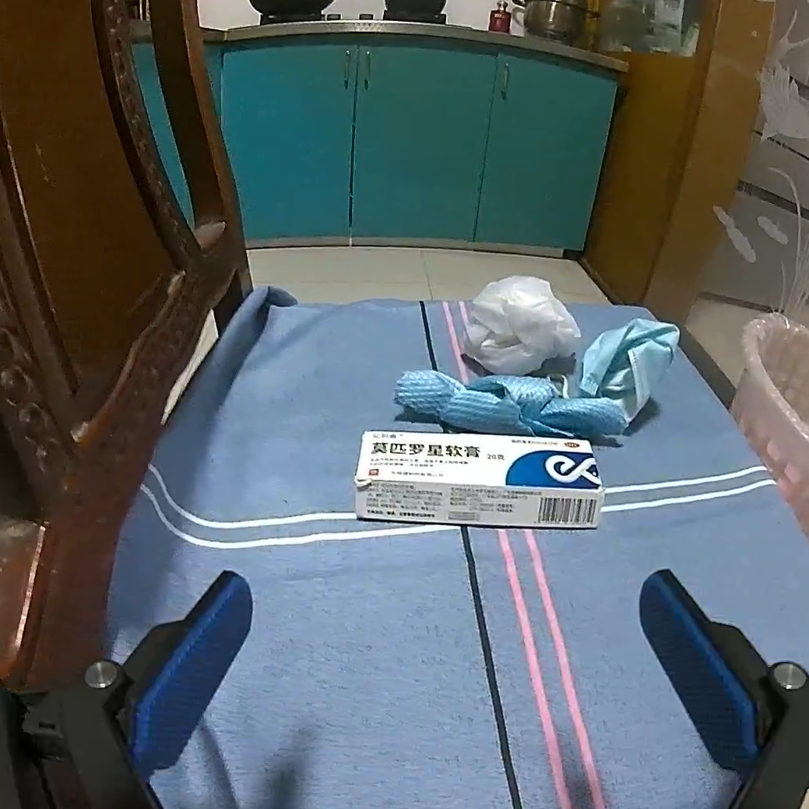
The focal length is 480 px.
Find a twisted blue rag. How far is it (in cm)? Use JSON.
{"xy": [510, 409], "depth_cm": 27.9}
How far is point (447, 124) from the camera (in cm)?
124.0
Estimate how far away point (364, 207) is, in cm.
141.1
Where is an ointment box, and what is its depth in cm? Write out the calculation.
Pixel: (480, 487)
Edge pixels: (354, 474), (602, 486)
Size in pixels = √((602 − 354)² + (486 − 474)²) = 248 px
Actual size ≈ 13.3 cm
Depth = focal length × actual size ÷ size in pixels = 480 × 13.3 ÷ 248 = 25.7 cm
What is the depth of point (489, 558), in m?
0.24
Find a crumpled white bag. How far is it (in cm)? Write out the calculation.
Pixel: (519, 323)
Edge pixels: (465, 347), (563, 305)
Size in pixels = √((563 − 465)² + (347 − 305)²) = 107 px
Actual size ≈ 7.6 cm
Depth = focal length × actual size ÷ size in pixels = 480 × 7.6 ÷ 107 = 34.1 cm
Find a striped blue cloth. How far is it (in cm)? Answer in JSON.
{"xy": [385, 642], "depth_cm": 19.9}
